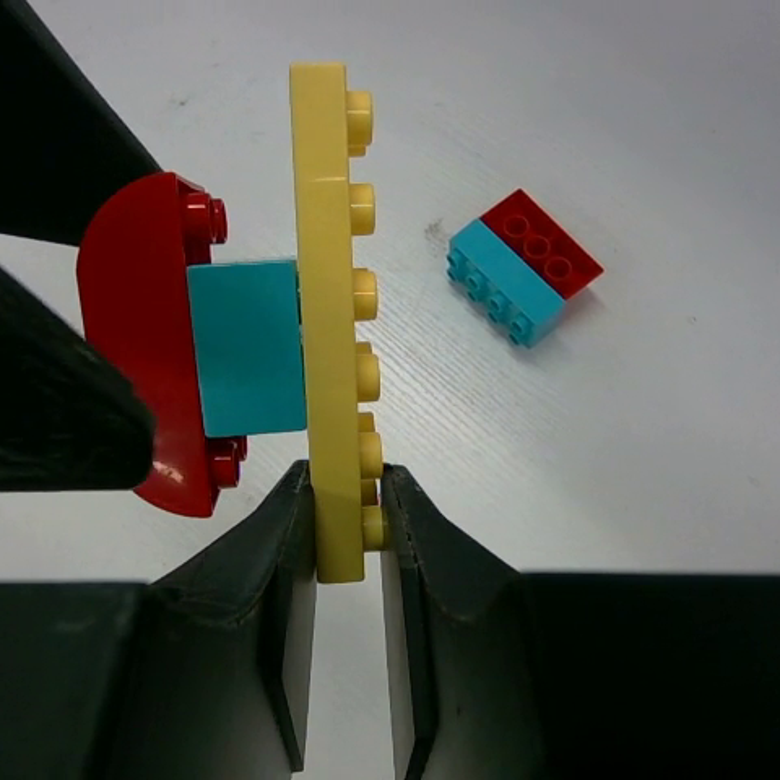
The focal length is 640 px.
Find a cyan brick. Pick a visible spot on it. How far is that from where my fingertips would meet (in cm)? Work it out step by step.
Where the fingertips would meet: pixel (348, 477), depth ≈ 14.9 cm
Cyan brick: pixel (244, 301), depth ≈ 11.4 cm
Forward = object depth - fingertip depth = 11.4 - 14.9 = -3.5 cm
Right of the fingertips ≈ -1.9 cm
Down from the fingertips ≈ -3.6 cm
Straight-line distance = sqrt(forward^2 + right^2 + down^2) = sqrt((-3.5)^2 + (-1.9)^2 + (-3.6)^2) = 5.4 cm
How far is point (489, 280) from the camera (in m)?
0.31
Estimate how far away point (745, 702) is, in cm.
3.0
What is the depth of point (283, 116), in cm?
39.7
